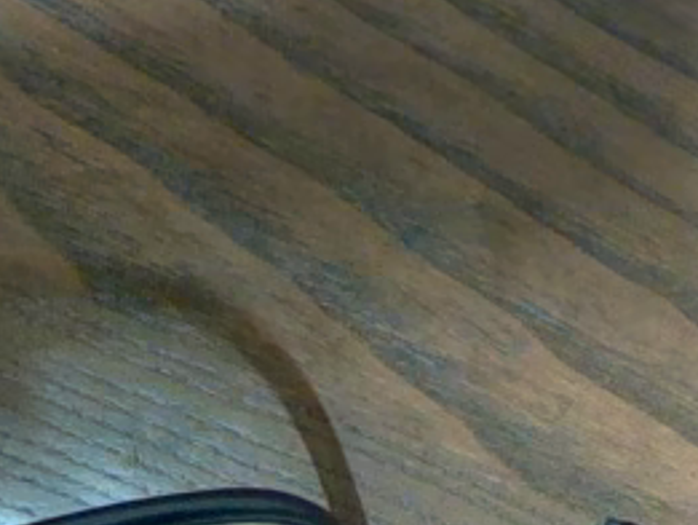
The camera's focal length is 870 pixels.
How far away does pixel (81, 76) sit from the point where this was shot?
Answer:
Approximately 120mm.
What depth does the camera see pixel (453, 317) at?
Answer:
That's 138mm.
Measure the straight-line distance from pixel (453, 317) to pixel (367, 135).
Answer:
roughly 31mm
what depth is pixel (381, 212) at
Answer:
133mm or so.
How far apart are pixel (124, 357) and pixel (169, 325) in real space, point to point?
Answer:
roughly 8mm
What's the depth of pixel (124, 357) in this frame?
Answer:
Close to 127mm.
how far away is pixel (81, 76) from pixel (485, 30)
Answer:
60mm or so.
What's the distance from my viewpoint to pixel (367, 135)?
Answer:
Its depth is about 131mm.
